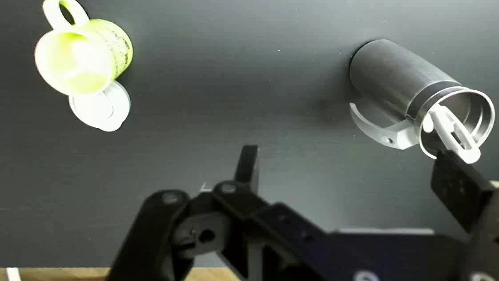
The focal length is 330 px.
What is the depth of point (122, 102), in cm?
51.3
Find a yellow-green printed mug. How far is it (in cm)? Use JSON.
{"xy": [84, 58], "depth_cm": 45.2}
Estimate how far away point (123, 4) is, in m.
0.47
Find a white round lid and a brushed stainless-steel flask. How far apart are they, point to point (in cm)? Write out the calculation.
White round lid: pixel (104, 109), depth ≈ 50.8 cm
Brushed stainless-steel flask: pixel (396, 71), depth ≈ 41.6 cm
Gap in the image plane ≈ 42.5 cm
Depth gap = 50.8 − 41.6 = 9.2 cm
Total distance = √(gap in the image plane² + depth gap²) = √(42.5² + 9.2²) = 43.5 cm
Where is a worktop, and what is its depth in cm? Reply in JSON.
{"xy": [275, 80], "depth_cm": 54.2}
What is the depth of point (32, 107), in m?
0.51
